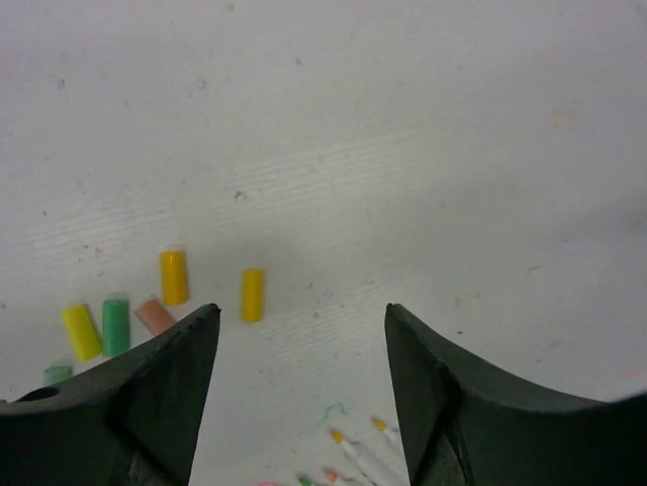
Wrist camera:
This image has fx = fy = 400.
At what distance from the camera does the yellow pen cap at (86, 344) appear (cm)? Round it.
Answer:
21
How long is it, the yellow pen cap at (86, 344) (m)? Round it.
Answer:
0.03
